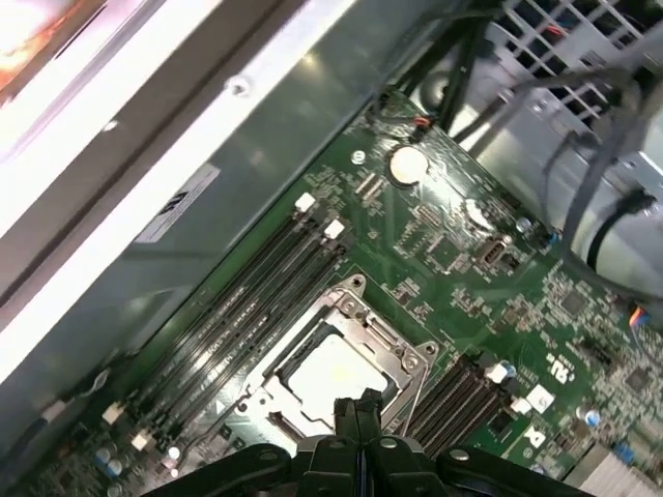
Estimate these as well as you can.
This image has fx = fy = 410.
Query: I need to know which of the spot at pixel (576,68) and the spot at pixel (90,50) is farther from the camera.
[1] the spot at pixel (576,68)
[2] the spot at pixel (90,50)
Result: [2] the spot at pixel (90,50)
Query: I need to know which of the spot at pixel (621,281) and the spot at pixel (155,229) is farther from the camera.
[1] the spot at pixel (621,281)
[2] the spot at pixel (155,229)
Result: [1] the spot at pixel (621,281)
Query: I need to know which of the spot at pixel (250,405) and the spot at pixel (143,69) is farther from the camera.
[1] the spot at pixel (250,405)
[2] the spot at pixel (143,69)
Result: [1] the spot at pixel (250,405)
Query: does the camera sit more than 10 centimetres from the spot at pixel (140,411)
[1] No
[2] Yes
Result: [2] Yes
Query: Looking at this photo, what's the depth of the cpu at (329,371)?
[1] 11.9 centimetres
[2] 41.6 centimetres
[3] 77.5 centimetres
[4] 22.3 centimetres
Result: [4] 22.3 centimetres
